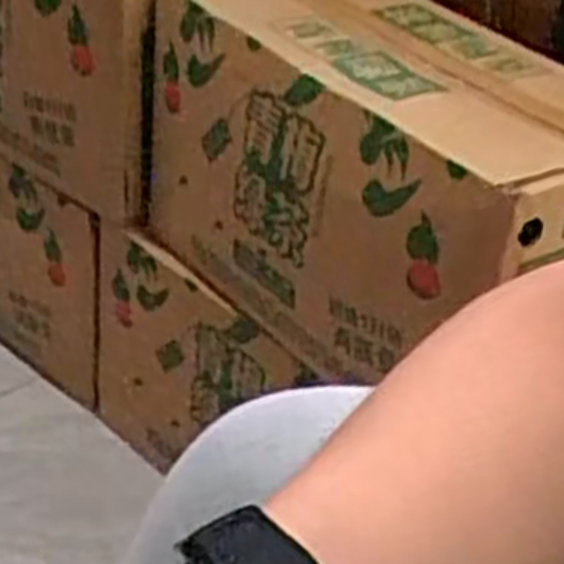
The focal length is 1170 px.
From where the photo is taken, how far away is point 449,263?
707 millimetres

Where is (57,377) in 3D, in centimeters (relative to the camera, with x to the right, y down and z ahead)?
(-22.3, 9.6, 119.3)

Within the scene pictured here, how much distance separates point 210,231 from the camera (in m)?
0.90

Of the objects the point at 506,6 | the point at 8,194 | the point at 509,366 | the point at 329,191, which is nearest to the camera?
the point at 509,366

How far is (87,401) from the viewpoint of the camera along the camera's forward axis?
1.18 metres

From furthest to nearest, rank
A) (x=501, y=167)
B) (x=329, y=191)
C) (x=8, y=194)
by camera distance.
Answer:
(x=8, y=194), (x=329, y=191), (x=501, y=167)

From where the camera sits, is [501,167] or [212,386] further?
[212,386]

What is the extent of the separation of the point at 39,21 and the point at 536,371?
2.503ft

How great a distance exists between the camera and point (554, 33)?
85.1 cm

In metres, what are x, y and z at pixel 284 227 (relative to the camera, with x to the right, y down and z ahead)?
(0.002, -0.038, 0.817)

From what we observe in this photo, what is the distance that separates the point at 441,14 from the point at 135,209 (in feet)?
0.99

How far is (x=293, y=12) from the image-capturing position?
846 mm

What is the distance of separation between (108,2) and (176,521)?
0.61m

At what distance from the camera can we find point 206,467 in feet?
1.30

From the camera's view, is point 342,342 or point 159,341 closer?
point 342,342

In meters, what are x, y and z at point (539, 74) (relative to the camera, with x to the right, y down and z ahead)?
(0.176, -0.142, 0.795)

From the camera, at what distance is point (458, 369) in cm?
32.5

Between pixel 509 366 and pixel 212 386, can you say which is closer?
pixel 509 366

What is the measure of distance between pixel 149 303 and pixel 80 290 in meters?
0.12

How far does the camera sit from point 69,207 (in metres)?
1.06

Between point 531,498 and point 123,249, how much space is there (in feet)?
2.44

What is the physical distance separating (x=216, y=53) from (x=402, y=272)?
226mm

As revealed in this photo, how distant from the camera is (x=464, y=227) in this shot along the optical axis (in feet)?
2.26
